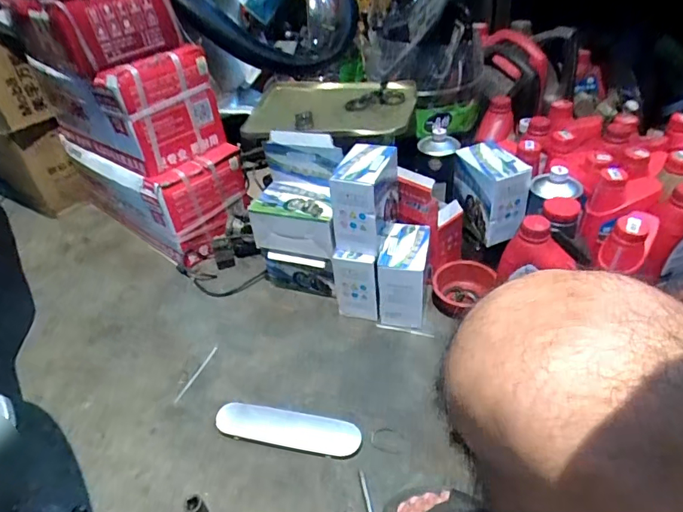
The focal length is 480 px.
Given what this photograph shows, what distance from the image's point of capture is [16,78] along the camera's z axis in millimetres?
1123

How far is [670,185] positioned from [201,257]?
922 millimetres

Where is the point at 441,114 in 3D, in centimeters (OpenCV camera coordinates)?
(22.0, -31.1, 104.8)

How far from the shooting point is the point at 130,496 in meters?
0.66

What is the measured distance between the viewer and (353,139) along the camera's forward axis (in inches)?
32.67

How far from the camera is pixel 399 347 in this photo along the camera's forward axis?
2.739 ft

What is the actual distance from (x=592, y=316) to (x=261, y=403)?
0.66 meters

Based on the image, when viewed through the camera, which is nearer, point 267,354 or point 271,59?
point 267,354

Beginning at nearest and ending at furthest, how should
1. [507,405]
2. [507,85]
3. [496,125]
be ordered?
[507,405]
[496,125]
[507,85]

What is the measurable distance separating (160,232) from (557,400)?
1016 millimetres

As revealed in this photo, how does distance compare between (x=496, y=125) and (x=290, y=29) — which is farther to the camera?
(x=290, y=29)

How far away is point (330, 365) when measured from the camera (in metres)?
0.82

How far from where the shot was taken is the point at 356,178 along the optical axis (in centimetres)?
73.4

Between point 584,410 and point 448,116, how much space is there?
37.43 inches

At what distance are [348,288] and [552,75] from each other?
874 mm

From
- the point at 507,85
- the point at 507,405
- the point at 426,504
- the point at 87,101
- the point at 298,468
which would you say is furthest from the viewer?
the point at 507,85

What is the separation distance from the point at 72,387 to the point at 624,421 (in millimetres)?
887

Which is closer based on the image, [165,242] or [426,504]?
[426,504]

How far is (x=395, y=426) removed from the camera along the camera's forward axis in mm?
712

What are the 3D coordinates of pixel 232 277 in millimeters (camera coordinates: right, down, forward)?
(-237, 46, 1039)

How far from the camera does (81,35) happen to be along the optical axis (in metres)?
0.84

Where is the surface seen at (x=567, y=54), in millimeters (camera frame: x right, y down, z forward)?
(618, -551, 1299)

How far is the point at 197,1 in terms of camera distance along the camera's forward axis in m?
1.04
